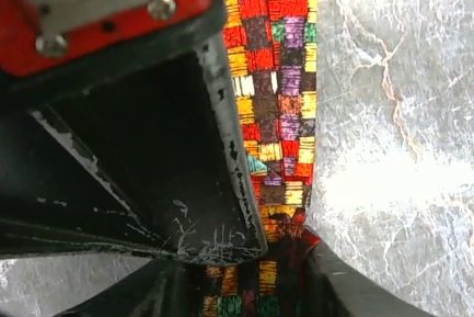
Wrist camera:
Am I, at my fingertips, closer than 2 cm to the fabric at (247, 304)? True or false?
False
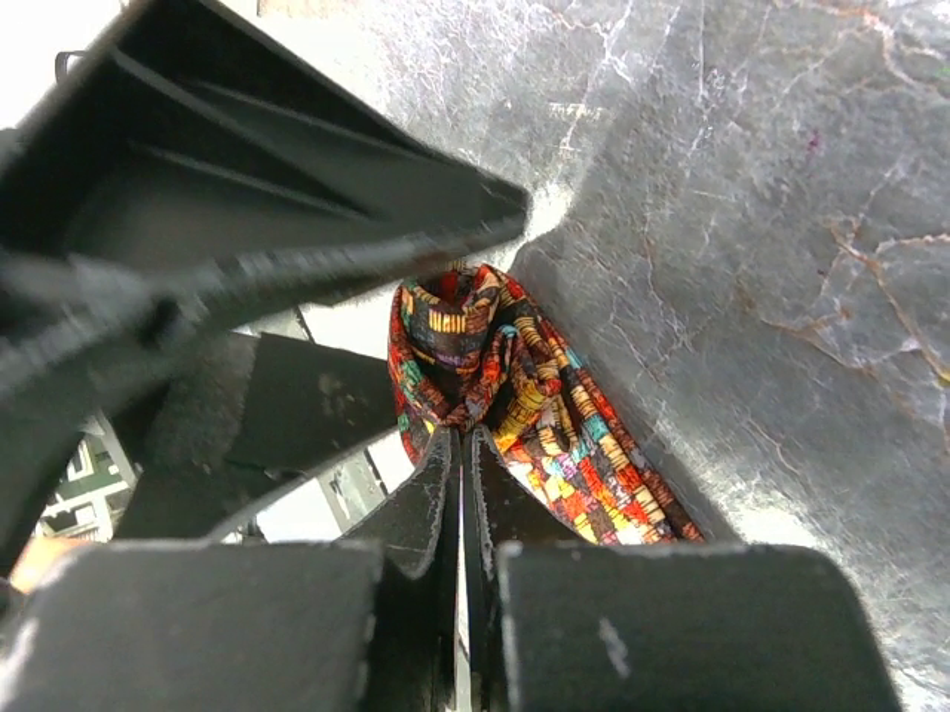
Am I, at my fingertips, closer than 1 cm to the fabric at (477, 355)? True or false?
False
